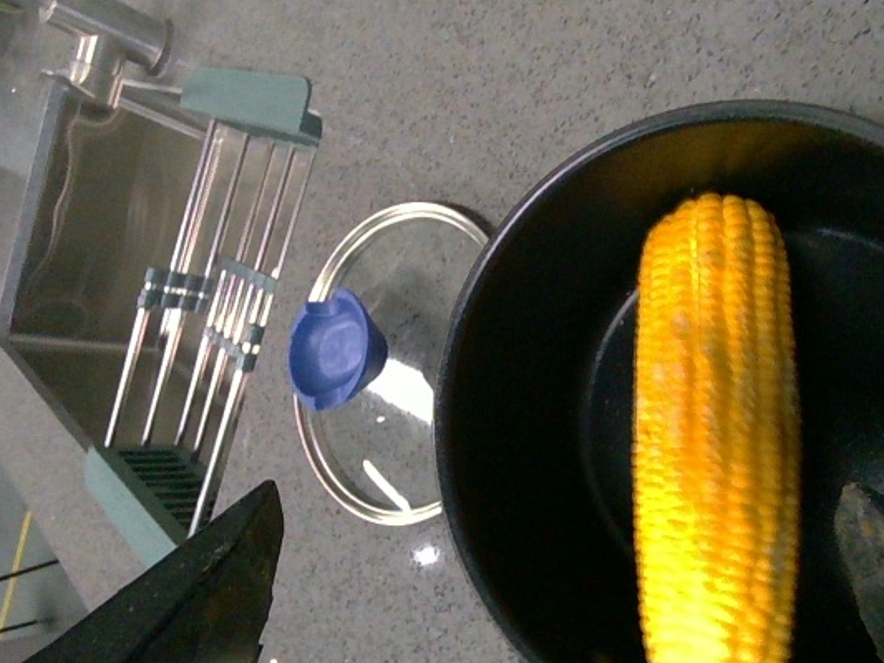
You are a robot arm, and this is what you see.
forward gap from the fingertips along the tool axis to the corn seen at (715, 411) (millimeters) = 88
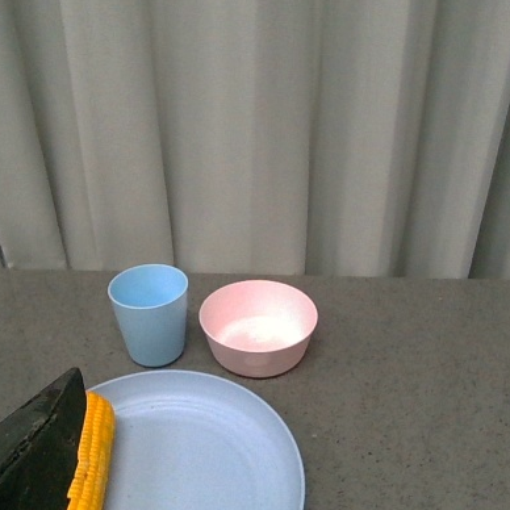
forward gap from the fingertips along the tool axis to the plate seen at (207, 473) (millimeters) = 200
